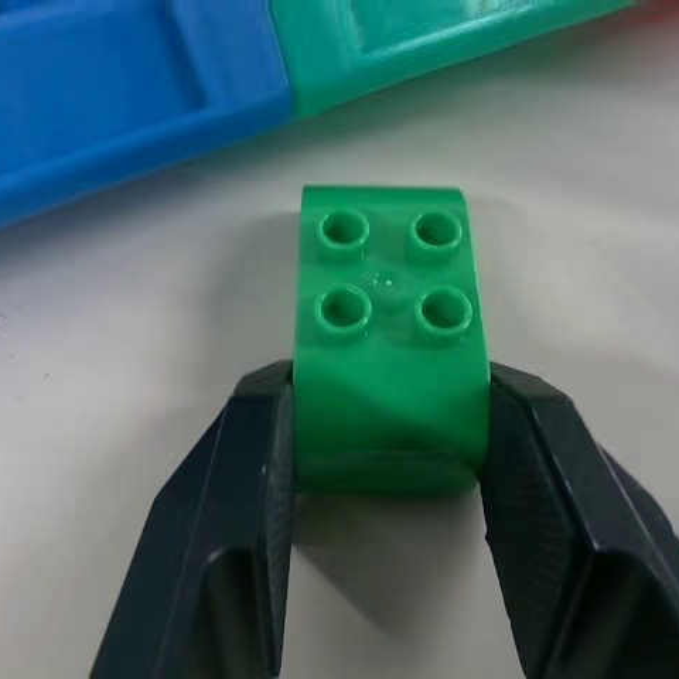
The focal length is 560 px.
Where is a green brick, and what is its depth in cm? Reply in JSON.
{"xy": [391, 333], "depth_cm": 9.0}
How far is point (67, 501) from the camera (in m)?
0.104
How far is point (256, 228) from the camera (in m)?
0.119
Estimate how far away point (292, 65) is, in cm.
10.3
